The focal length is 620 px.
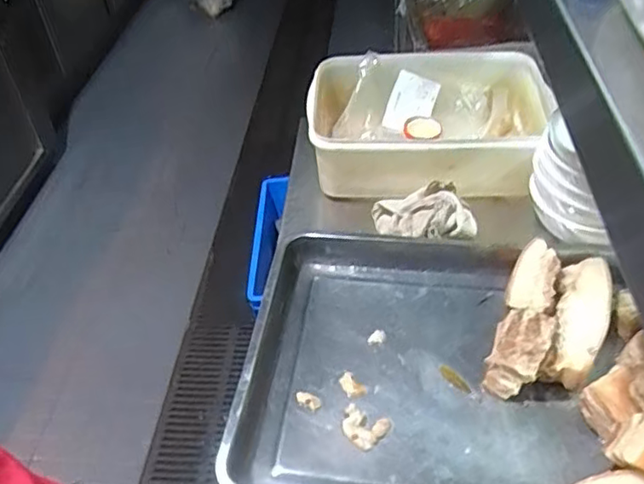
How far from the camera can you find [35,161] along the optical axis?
8.123ft

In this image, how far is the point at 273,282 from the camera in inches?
32.24

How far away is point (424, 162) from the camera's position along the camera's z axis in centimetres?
95.5

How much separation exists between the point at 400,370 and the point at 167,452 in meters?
1.07

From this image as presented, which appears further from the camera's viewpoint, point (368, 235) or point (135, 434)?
point (135, 434)

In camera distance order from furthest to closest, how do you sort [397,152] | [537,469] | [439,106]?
[439,106], [397,152], [537,469]

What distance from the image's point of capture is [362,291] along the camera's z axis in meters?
0.86

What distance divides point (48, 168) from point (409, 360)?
223.0 cm

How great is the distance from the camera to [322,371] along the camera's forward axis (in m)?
0.77

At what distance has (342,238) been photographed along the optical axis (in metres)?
0.89

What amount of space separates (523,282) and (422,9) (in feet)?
2.39

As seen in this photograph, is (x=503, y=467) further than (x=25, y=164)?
No

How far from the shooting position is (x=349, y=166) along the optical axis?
962mm

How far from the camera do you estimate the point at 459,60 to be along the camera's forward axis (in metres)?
1.11

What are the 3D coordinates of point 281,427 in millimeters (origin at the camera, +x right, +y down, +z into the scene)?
(-47, 216, 726)

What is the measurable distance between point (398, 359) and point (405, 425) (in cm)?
9.4

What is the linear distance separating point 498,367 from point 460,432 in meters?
0.09

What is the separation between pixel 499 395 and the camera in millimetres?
726

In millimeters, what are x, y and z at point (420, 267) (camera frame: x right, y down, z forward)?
(140, 36, 884)

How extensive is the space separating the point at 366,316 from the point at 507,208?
330 mm

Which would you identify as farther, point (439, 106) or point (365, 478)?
point (439, 106)

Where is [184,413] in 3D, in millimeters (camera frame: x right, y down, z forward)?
(-380, 474, 1720)

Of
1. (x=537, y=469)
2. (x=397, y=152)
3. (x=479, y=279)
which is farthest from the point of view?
(x=397, y=152)
